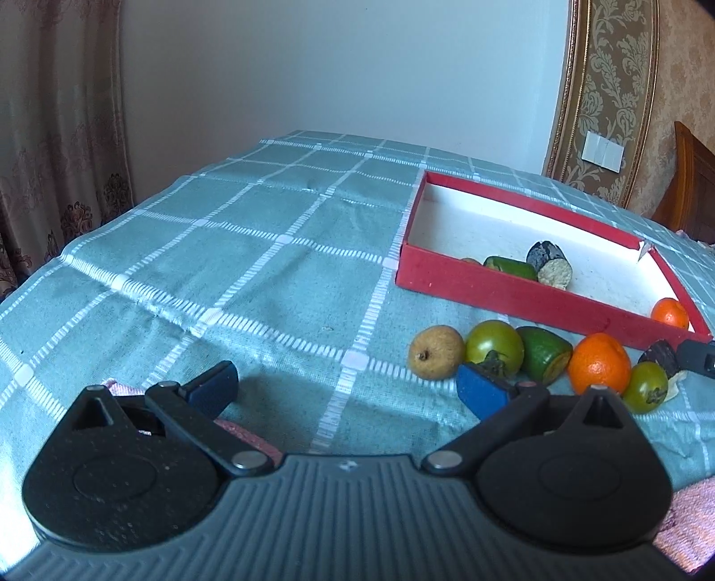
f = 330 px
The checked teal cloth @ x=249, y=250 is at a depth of 26 centimetres.
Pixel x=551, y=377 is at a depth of 16 centimetres.
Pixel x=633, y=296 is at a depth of 26 centimetres.
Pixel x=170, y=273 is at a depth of 22 centimetres.
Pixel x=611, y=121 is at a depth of 67 centimetres.
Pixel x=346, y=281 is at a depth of 24 centimetres.
